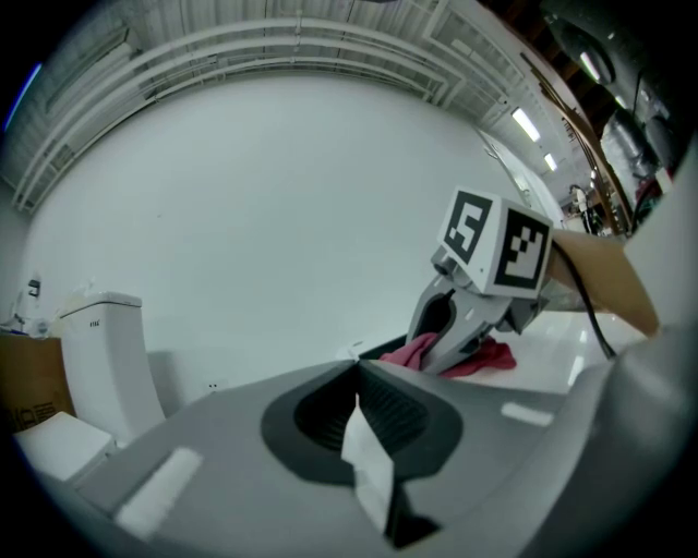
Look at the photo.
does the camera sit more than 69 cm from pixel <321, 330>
no
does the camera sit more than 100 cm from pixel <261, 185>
no
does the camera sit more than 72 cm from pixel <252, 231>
no
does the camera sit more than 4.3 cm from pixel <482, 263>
yes
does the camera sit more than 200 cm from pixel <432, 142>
no
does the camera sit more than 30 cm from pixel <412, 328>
no
